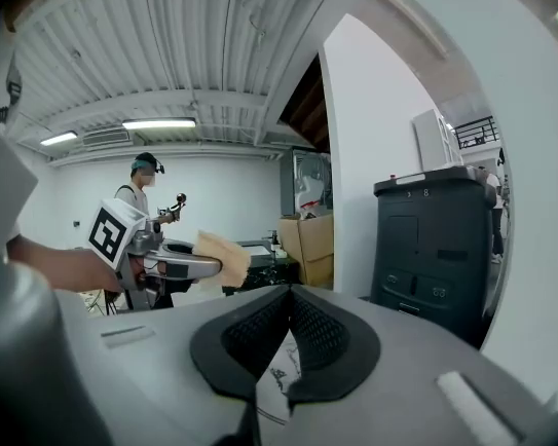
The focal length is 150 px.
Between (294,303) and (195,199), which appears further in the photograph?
(195,199)

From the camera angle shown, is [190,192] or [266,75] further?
[190,192]

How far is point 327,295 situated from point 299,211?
1.700 metres

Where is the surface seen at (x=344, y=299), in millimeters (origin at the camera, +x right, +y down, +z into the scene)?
(38, 46, 82)

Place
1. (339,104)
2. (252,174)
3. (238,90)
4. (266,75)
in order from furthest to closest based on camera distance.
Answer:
1. (252,174)
2. (238,90)
3. (266,75)
4. (339,104)

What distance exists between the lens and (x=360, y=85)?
0.922 m

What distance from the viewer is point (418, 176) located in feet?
1.466

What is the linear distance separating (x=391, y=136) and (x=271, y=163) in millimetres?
2898

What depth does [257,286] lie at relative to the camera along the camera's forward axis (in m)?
0.968

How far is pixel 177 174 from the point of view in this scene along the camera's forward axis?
298.6 centimetres

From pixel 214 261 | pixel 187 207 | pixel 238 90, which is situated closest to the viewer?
pixel 214 261

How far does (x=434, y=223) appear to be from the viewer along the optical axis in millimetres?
446

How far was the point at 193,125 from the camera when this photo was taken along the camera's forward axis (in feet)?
6.160

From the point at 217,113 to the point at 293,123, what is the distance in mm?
1314

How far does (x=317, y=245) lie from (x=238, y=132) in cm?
298.1

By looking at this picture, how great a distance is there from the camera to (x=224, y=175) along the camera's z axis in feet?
10.724

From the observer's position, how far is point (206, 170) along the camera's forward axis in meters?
3.148

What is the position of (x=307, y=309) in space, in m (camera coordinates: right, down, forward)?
(0.016, 0.052, 0.085)

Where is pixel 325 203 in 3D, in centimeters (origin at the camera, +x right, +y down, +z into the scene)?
(57.1, -23.4, 185.5)

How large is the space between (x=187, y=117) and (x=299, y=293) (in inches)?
101.13

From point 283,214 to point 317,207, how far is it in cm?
79.2

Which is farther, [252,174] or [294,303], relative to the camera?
[252,174]

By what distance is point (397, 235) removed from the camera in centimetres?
61.6
